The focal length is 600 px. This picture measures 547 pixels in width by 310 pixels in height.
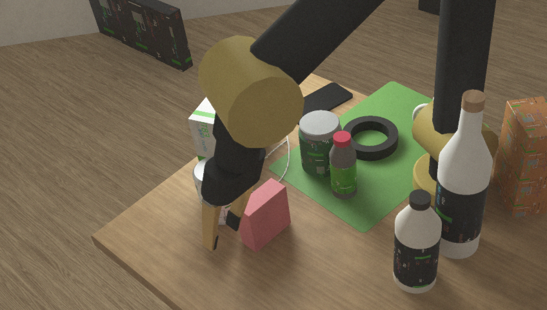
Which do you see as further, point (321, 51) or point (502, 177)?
point (502, 177)

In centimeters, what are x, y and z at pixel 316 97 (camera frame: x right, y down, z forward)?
(9.5, -12.8, 133.8)

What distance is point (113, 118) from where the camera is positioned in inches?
111.01

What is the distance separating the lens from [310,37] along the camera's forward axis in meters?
0.71

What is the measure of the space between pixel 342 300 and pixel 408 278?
0.359ft

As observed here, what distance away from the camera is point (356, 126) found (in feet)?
4.03

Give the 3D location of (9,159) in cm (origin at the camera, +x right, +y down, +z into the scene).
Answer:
(-117.0, 2.1, 267.7)

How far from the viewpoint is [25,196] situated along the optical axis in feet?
8.15

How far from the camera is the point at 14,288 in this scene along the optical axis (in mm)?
2133

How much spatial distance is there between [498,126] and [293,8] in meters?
1.98

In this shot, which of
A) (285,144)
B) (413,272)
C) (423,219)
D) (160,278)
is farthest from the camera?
(285,144)

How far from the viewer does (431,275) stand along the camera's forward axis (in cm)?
92.5

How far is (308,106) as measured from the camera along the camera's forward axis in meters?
1.32

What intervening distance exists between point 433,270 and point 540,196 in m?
0.24

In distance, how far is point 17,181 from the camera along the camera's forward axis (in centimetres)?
256.0

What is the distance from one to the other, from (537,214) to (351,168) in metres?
0.33

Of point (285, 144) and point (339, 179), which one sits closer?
point (339, 179)

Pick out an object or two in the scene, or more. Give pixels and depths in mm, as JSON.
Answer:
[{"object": "bottle", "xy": [417, 244], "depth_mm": 867}, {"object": "box", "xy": [523, 157], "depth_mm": 948}]
